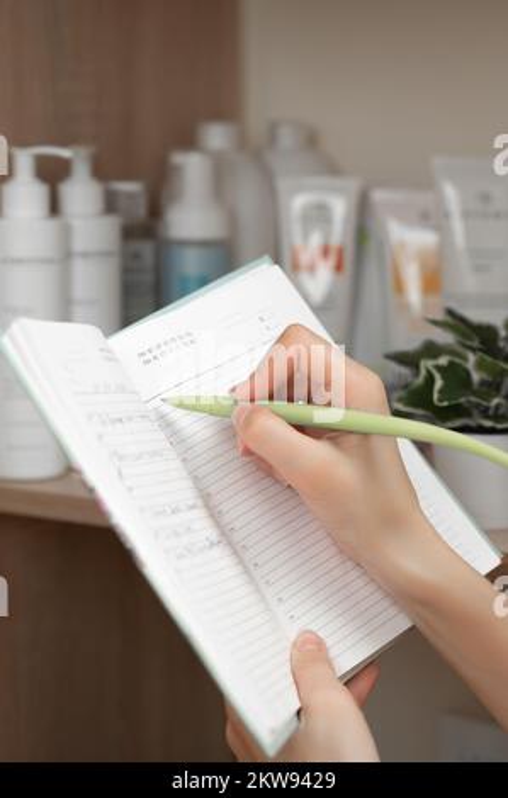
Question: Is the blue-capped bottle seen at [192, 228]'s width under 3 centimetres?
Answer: No

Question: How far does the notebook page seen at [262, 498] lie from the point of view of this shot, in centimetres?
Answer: 82 centimetres

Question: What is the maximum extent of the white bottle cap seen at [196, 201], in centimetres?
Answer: 5 centimetres

